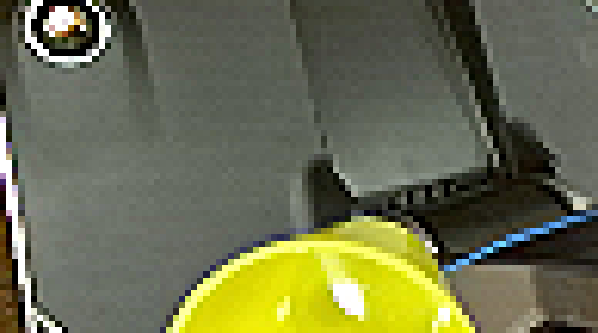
Input: What's the camera depth reading for the spot at pixel (46,225), in cm? Number only.
Output: 42.2
Input: Give me the depth of the spot at pixel (428,46). Answer in cm. Number only.
Output: 55.5
Input: Could you tell me how far apart the spot at pixel (477,3) and the spot at pixel (89,163) really are, in cm? Number only.
Output: 38.4
